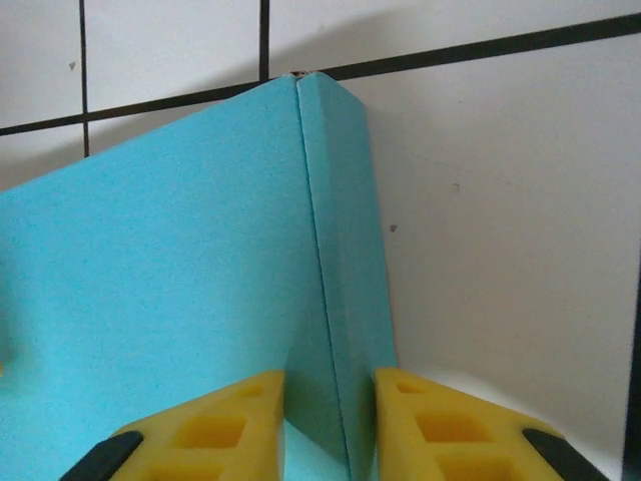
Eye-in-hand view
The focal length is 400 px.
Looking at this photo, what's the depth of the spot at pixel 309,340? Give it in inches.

about 3.4 inches

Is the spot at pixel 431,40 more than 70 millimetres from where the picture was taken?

yes

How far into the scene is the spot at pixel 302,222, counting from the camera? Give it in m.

about 0.086 metres

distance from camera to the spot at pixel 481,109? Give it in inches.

about 3.7 inches

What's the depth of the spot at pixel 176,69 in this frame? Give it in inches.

about 5.6 inches

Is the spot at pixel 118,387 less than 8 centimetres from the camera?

no

